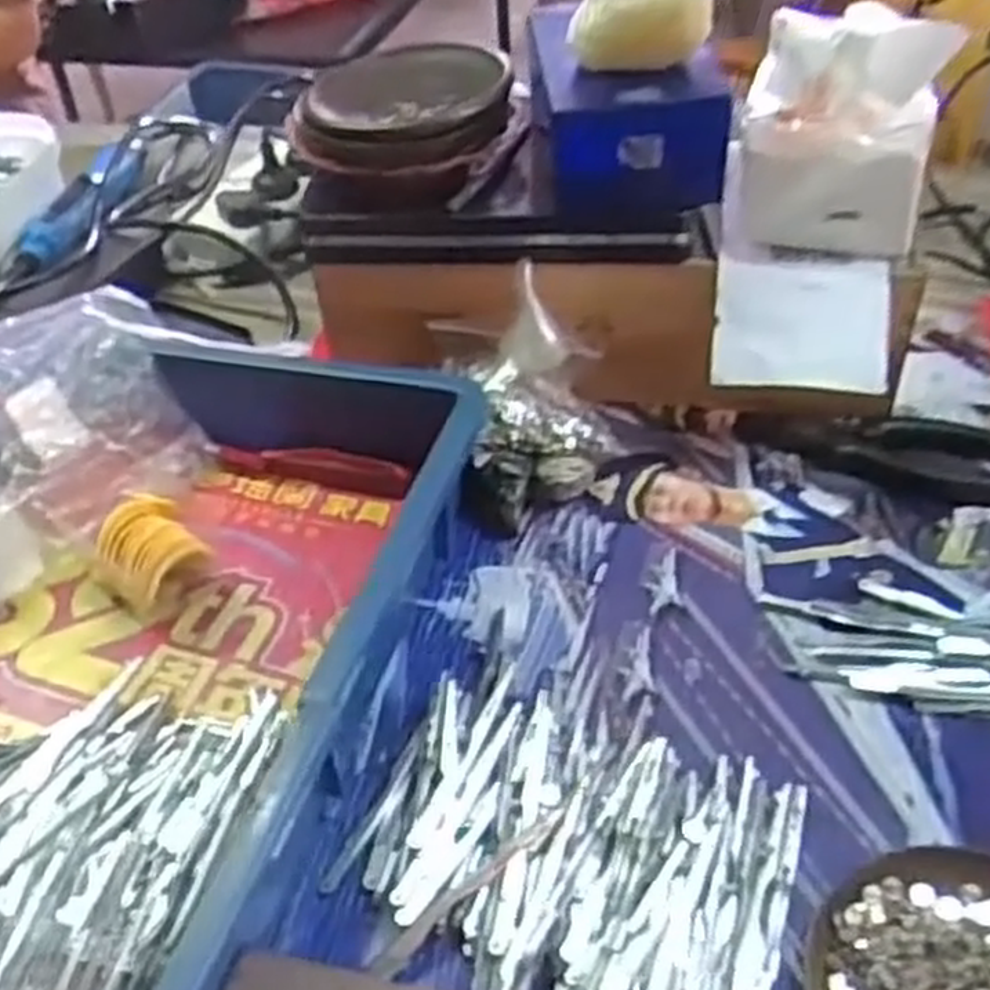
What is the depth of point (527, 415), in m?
0.555
